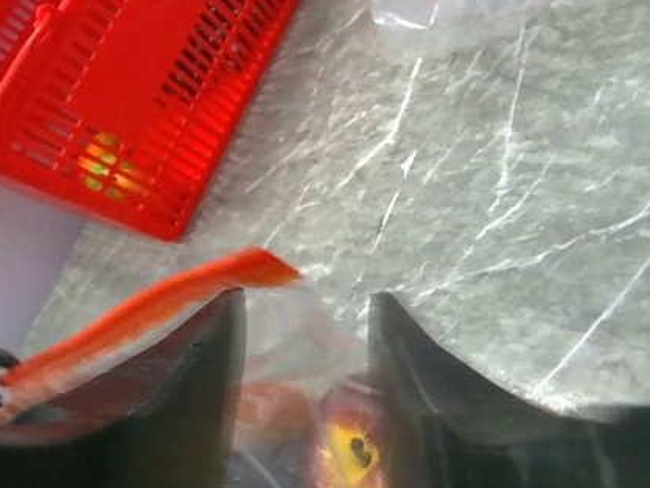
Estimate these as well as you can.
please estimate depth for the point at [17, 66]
0.501 metres
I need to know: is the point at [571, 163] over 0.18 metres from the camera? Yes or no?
Yes
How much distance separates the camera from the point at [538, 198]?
0.426 metres
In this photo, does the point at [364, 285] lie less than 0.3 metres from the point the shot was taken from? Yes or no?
No
